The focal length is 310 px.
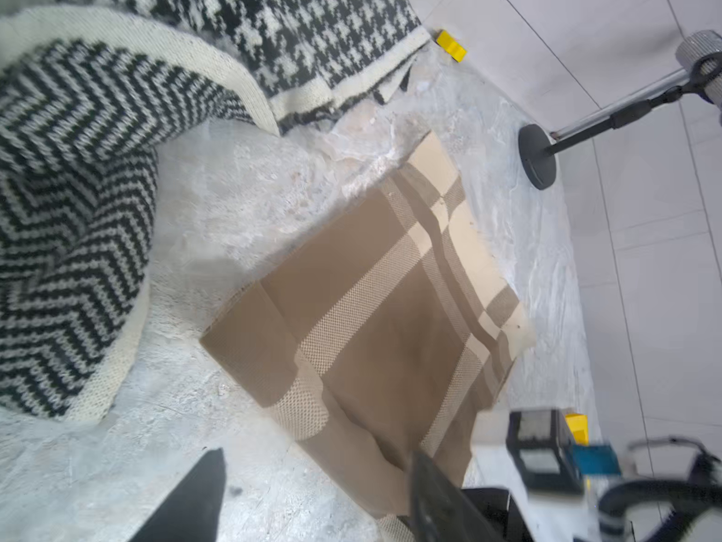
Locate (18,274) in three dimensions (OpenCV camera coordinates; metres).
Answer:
(-0.172, 0.001, 0.133)

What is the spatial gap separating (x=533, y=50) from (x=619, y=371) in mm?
573

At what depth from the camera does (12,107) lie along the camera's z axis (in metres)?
0.125

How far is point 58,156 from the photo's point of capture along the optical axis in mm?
137

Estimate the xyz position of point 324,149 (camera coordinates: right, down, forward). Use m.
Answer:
(-0.037, -0.108, 0.295)

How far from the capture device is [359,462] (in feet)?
0.789

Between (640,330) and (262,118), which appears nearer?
(262,118)

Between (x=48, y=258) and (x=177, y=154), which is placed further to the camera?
(x=177, y=154)

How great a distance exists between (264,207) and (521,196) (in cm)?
48.1

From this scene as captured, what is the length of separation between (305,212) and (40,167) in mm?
172

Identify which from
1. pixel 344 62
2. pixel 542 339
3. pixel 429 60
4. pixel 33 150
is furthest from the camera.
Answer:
pixel 542 339

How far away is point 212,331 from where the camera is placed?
18.6cm

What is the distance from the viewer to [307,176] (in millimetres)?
276

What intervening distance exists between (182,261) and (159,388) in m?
0.077

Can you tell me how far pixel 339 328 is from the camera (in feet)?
0.879

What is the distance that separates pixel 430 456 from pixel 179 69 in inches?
14.13

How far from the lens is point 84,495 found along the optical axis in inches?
5.61

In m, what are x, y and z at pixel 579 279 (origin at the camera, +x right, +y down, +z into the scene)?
(0.446, 0.019, 0.708)

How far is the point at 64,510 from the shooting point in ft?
0.448

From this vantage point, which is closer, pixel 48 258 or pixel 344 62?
pixel 48 258

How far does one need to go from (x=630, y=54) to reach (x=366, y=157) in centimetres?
54.7

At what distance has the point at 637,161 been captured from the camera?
681mm

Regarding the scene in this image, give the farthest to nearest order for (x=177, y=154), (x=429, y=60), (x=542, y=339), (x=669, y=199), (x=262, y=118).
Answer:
1. (x=669, y=199)
2. (x=542, y=339)
3. (x=429, y=60)
4. (x=262, y=118)
5. (x=177, y=154)
